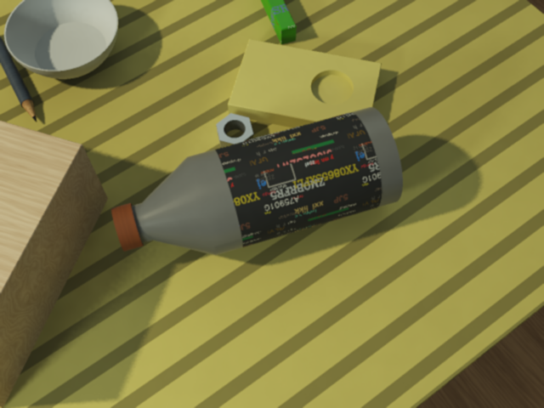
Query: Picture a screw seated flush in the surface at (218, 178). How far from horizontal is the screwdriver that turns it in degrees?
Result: about 86°
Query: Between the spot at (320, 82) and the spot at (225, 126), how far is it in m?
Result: about 0.086 m
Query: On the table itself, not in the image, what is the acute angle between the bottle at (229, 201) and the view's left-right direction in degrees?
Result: about 18°
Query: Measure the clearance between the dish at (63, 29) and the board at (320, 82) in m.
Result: about 0.101 m
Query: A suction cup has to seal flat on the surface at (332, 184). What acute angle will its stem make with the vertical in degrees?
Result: about 45°
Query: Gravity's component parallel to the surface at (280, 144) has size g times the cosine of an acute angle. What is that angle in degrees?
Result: about 72°
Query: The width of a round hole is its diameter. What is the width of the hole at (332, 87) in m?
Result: about 0.033 m
